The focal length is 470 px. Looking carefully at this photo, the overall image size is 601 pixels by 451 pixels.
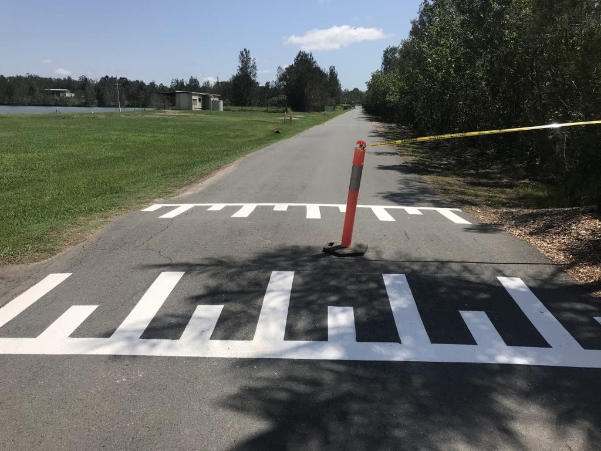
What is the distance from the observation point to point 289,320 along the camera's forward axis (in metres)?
4.38

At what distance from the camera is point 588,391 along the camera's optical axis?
10.9 ft

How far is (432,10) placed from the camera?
3319 cm

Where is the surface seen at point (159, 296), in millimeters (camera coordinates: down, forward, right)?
(739, 4918, -1476)

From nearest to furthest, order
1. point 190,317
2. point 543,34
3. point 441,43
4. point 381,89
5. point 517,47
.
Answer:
point 190,317
point 543,34
point 517,47
point 441,43
point 381,89

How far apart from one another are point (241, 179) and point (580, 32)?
30.8 ft

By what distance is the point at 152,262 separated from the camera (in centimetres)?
599

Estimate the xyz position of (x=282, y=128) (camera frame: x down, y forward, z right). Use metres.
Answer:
(-9.02, 43.66, -1.72)

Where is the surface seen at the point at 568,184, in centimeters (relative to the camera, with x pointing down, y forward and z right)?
(-91, 1047, 596)

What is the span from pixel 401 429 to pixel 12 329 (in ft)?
11.3

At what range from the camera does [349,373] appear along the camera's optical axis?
3510 mm

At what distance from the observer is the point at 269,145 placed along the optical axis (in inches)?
1005

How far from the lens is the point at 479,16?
58.3ft

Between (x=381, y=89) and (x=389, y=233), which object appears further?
(x=381, y=89)

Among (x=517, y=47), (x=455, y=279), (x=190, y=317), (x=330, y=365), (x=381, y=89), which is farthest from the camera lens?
(x=381, y=89)

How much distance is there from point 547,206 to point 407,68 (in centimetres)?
2700

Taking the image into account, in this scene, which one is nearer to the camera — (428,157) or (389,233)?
(389,233)

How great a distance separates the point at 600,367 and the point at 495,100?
615 inches

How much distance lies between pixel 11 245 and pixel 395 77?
3977 cm

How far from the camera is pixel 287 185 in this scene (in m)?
12.5

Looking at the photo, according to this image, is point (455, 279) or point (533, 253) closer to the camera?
point (455, 279)

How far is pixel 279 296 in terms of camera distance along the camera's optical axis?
4.92 metres

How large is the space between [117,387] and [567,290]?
4.69 metres
